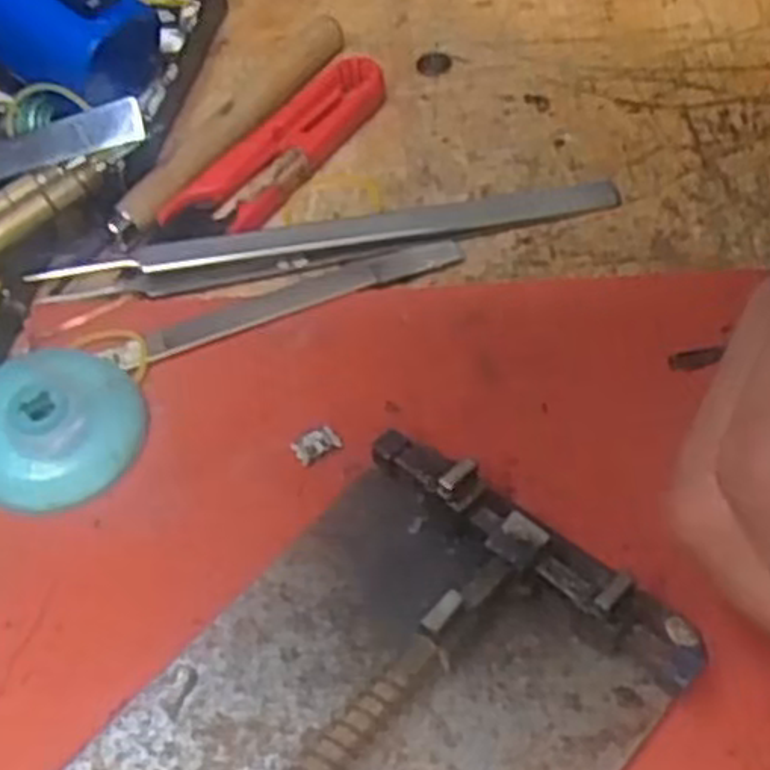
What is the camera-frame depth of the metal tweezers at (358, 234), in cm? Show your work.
Edge pixels: (33, 288), (619, 201)
Actual span parallel to the image plane ≈ 15.7 cm
Span in pixels = √((619 - 33)² + (288 - 201)²) = 592 px
Focal length ≈ 1050 px
Depth = focal length · actual span / span in pixels = 1050 · 15.7 / 592 = 27.8 cm
